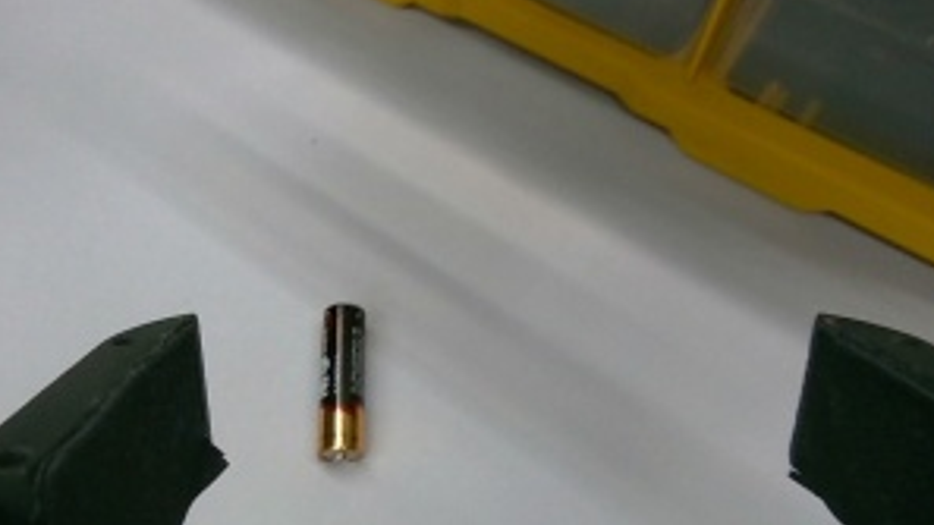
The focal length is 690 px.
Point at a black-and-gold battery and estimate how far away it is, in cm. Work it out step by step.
Location: (344, 319)
Edges: (342, 306), (342, 460)
Size in the image = 460 - 306 = 154 px
True size ~ 5.0 cm
Distance from the camera = focal length * true size / size in the image = 690 * 5.0 / 154 = 22.4 cm
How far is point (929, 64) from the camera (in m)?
0.200
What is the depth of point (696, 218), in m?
0.249
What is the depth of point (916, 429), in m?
0.077
